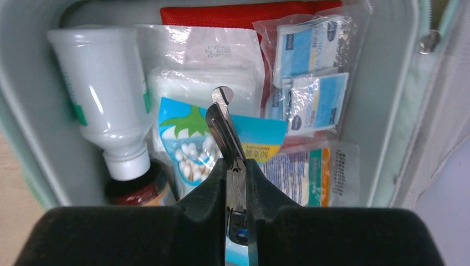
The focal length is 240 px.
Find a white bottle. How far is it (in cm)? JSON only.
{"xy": [97, 52], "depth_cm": 12.5}
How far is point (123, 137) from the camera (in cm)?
15.1
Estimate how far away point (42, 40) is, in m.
0.120
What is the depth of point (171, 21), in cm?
15.9
